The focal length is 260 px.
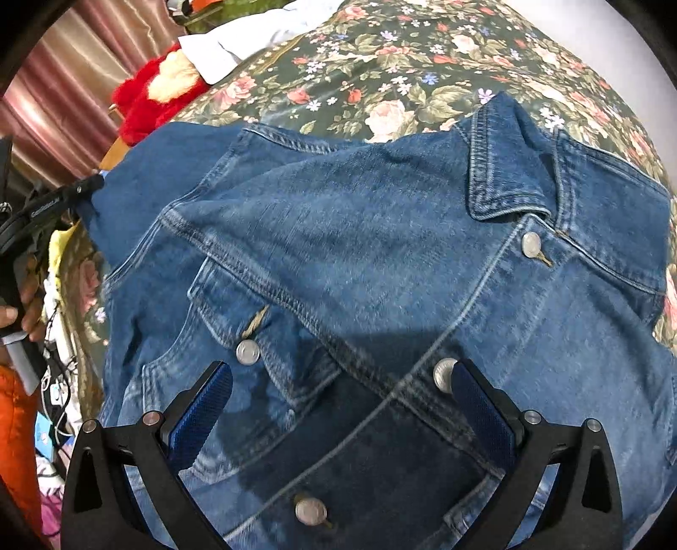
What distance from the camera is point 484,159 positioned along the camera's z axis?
0.433 ft

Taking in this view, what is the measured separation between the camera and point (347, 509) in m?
0.098

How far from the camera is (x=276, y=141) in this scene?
0.588ft

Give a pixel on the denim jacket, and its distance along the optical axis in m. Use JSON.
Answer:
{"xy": [380, 237], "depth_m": 0.159}

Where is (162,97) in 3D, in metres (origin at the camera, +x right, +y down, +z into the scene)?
(-0.308, -0.325, 0.279)

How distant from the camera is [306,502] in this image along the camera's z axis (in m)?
0.100

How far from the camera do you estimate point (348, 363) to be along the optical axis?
135 mm

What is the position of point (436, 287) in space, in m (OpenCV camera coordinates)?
(0.053, 0.001, 0.138)

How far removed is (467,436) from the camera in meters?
0.100

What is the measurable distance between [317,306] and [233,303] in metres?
0.062

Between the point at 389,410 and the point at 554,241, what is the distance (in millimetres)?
145

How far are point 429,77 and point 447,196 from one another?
0.487 ft

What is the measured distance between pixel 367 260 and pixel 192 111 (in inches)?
10.86

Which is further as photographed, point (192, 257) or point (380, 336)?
point (192, 257)

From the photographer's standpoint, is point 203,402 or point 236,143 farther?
point 236,143

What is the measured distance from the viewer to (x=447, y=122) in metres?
0.176

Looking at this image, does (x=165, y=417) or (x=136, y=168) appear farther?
(x=136, y=168)

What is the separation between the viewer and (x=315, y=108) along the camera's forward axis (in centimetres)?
22.3
